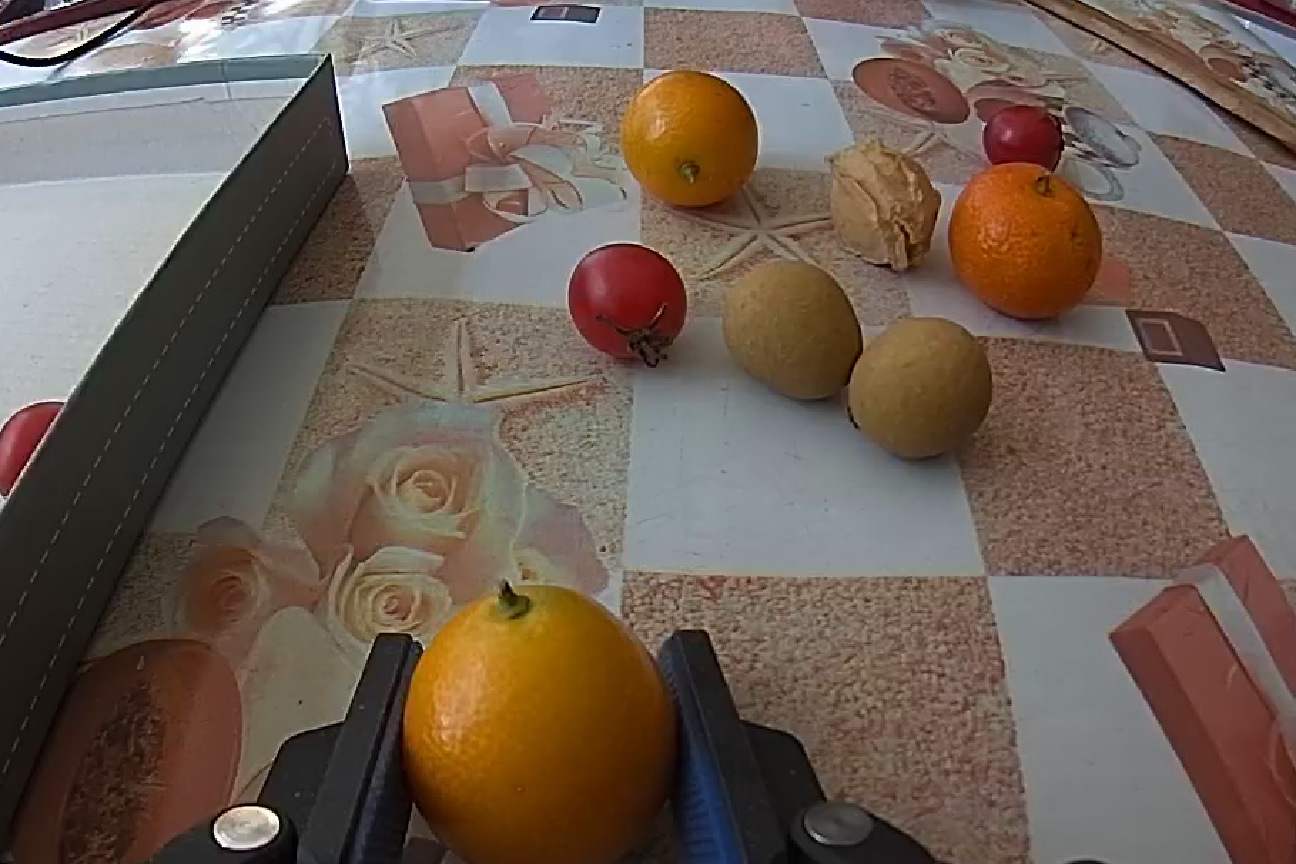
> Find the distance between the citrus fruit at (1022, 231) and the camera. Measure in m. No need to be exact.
approximately 0.17 meters
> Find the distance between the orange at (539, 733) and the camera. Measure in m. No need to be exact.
approximately 0.09 meters
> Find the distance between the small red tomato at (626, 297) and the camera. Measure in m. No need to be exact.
approximately 0.16 meters
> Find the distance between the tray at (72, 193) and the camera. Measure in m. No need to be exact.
approximately 0.24 meters
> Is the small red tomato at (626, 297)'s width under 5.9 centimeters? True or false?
true
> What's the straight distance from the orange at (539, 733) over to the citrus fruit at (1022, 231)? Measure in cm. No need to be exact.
approximately 15 centimeters
